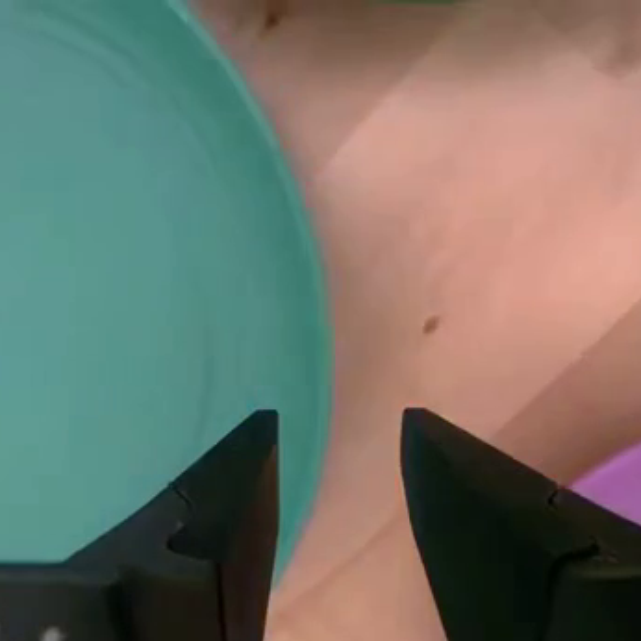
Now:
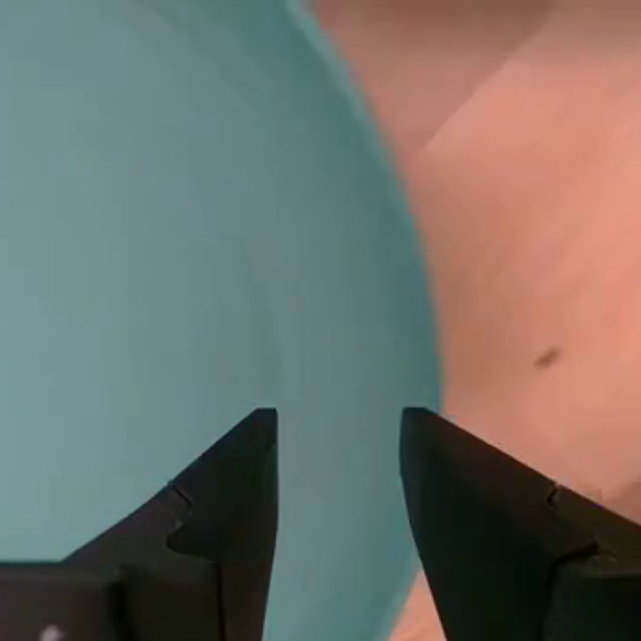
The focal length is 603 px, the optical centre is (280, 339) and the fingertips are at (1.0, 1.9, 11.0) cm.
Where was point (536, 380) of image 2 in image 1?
[424, 344]
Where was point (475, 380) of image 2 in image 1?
[369, 350]
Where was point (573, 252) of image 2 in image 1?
[445, 242]
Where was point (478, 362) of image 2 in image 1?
[372, 334]
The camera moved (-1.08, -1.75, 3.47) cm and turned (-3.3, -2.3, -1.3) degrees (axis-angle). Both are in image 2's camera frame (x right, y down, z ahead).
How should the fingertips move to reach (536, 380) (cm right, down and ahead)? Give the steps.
In image 1: (424, 344)
Lens distortion: small
With the camera's turn undone = (424, 344) rotated by (3.3, 2.3, 1.3) degrees = (450, 313)
Parallax in x = 450 - 536 = -86 px
Pixels from centre = 450 - 280 = 170 px
Depth = (focal length * move right - pixels from centre * move ahead) / parallax = (603 * (-1.08) - 170 * 3.47) / (-86) = (-651.24 - 589.9) / (-86) = -1241.14 / (-86) = 14.4 cm
Right of the camera = (x - centre x) * depth / focal length = (536 - 280) * 14.4 / 603 = 6.1 cm
Down from the camera = (y - centre y) * depth / focal length = (380 - 339) * 14.4 / 603 = 1.0 cm
Offset = (right, down, depth) - fingertips = (6.1, 1.0, 14.4) - (1.0, 1.9, 11.0) = (5.1, -0.9, 3.4) cm
Would the fingertips close on that exact spot? no
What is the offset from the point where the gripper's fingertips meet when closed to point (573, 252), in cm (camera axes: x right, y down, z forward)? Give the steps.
In image 1: (445, 242)
Lens distortion: small
With the camera's turn undone = (445, 242) rotated by (3.3, 2.3, 1.3) degrees = (476, 209)
Parallax in x = 476 - 573 = -97 px
Pixels from centre = 476 - 280 = 196 px
Depth = (focal length * move right - pixels from centre * move ahead) / parallax = (603 * (-1.08) - 196 * 3.47) / (-97) = (-651.24 - 680.12) / (-97) = -1331.36 / (-97) = 13.7 cm
Right of the camera = (x - centre x) * depth / focal length = (573 - 280) * 13.7 / 603 = 6.7 cm
Down from the camera = (y - centre y) * depth / focal length = (252 - 339) * 13.7 / 603 = -2.0 cm
Offset = (right, down, depth) - fingertips = (6.7, -2.0, 13.7) - (1.0, 1.9, 11.0) = (5.7, -3.9, 2.7) cm
Would the fingertips close on that exact spot? no
